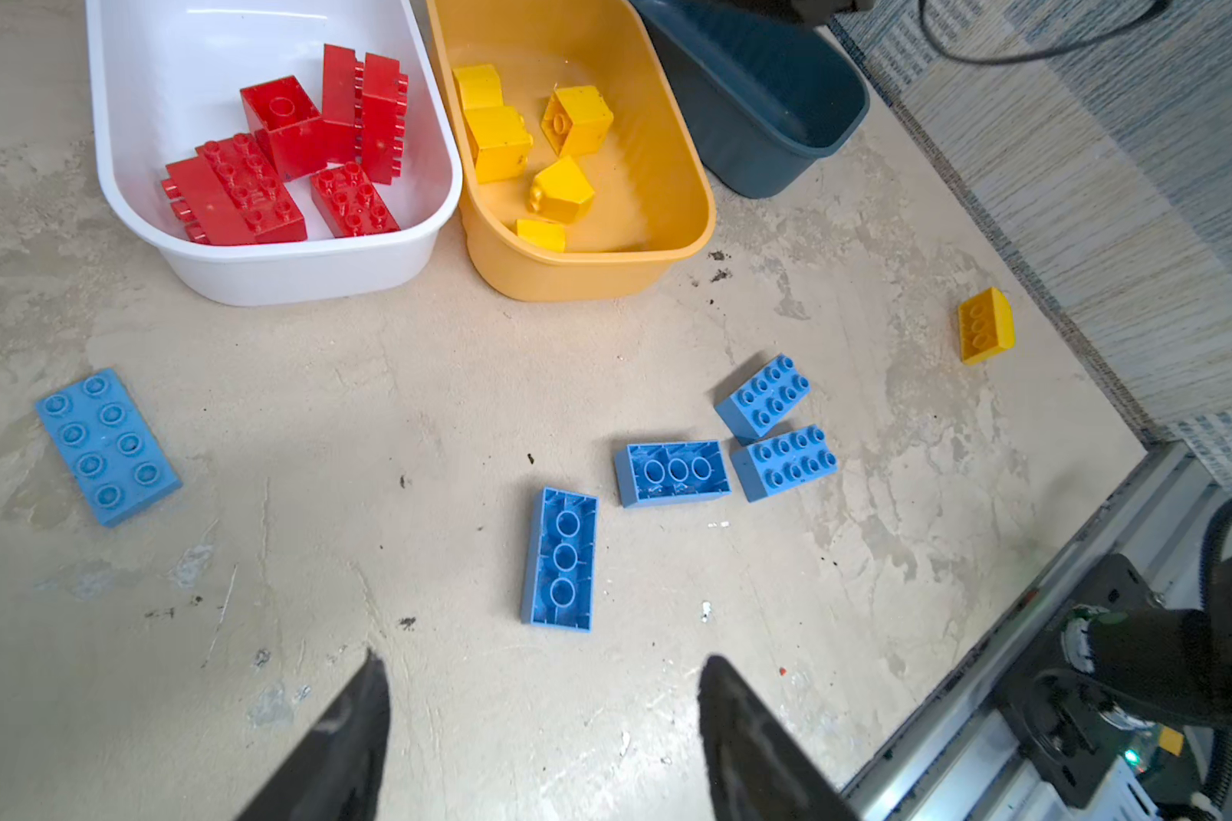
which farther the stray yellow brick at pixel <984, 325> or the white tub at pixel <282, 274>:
The stray yellow brick.
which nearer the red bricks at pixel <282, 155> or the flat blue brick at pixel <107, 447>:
The flat blue brick.
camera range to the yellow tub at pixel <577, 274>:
30 cm.
